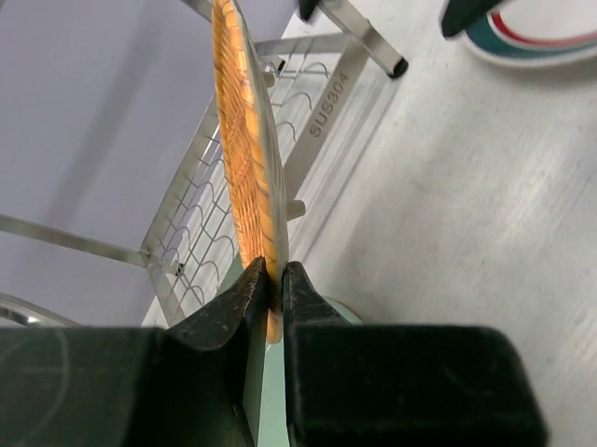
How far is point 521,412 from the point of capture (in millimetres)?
30

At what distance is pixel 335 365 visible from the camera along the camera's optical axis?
32mm

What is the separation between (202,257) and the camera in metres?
0.585

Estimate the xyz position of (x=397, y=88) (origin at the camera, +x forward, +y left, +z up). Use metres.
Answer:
(0.377, -0.110, 0.143)

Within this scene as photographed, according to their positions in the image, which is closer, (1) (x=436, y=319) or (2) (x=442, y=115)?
(1) (x=436, y=319)

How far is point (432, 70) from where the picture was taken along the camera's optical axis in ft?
1.145

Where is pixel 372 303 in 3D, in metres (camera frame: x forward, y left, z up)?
(0.316, -0.070, -0.066)

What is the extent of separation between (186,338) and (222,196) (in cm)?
49.3

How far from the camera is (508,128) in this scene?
0.895ft

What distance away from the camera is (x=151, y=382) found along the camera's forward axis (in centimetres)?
3.7

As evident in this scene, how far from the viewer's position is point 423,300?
281 mm

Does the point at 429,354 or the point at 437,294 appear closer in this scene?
the point at 429,354

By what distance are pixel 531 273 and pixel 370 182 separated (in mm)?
169

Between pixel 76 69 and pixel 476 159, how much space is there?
0.559 m

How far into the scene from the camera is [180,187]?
1.909 ft

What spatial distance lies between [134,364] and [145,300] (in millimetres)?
731

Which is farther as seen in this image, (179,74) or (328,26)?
(179,74)

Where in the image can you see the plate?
(244, 140)
